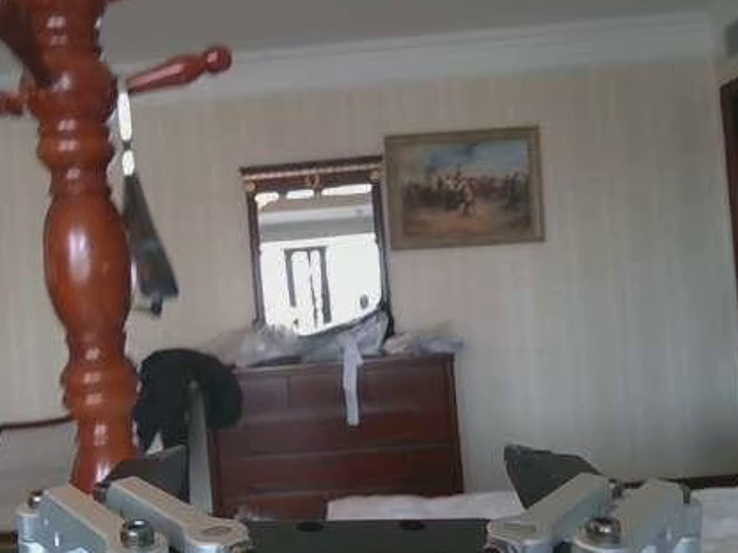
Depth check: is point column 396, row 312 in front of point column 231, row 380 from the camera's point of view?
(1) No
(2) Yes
1
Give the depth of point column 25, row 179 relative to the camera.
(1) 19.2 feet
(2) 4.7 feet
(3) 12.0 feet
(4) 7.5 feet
3
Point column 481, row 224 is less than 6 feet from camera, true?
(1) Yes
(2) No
2
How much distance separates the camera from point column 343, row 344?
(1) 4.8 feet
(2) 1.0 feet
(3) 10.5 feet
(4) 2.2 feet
3
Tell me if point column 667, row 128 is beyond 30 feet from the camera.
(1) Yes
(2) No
2
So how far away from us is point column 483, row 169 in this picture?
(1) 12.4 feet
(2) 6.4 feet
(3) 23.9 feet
1
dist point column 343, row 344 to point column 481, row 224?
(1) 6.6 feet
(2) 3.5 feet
2
